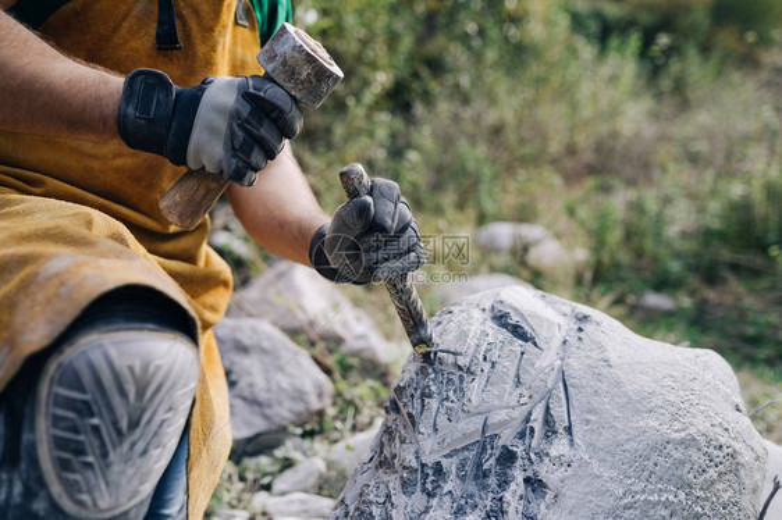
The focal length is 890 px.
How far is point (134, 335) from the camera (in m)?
0.740
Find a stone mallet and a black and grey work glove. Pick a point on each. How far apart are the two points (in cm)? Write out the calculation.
Stone mallet: at (291, 77), depth ≈ 92.4 cm
Black and grey work glove: at (209, 121), depth ≈ 89.9 cm
Gap in the image plane ≈ 9.5 cm
Depth gap = 92.4 - 89.9 = 2.5 cm
Total distance = sqrt(gap in the image plane^2 + depth gap^2) = sqrt(9.5^2 + 2.5^2) = 9.8 cm
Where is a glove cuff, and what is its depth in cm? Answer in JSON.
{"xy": [146, 110], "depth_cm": 89.4}
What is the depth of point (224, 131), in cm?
90.4
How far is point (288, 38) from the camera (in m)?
0.911
